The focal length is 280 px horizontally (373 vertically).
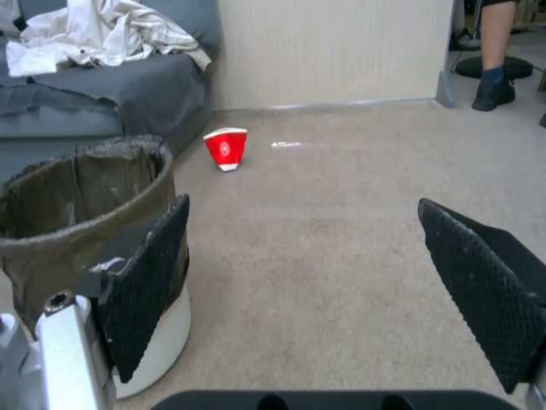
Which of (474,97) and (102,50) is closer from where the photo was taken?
(102,50)

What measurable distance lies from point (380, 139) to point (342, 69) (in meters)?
0.46

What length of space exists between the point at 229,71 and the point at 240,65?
6.5 centimetres

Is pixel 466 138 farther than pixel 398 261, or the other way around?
pixel 466 138

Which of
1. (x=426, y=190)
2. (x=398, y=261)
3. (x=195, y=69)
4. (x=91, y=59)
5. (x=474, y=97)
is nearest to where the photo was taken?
(x=398, y=261)

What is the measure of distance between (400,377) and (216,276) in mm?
381

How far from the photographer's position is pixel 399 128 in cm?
115.2

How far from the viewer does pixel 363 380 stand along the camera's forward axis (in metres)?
0.42

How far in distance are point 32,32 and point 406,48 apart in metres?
1.62

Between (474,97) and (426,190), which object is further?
(474,97)

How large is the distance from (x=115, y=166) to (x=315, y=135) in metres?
0.84

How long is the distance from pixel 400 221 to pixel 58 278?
681 millimetres

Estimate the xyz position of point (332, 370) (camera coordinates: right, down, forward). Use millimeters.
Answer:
(92, 189, 434)

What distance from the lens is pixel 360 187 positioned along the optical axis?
83.5 centimetres

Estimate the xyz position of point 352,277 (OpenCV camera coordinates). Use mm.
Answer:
(165, 105, 576)

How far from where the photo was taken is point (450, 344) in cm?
44.8

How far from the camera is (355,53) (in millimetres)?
1366

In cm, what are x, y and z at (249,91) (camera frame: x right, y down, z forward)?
(-12.3, -46.9, 148.9)

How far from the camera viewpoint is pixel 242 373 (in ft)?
1.46

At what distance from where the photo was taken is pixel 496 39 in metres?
1.24

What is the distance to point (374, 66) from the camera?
137.7 centimetres

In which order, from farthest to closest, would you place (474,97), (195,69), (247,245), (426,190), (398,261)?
(474,97) → (195,69) → (426,190) → (247,245) → (398,261)

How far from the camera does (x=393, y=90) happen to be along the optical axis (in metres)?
1.41
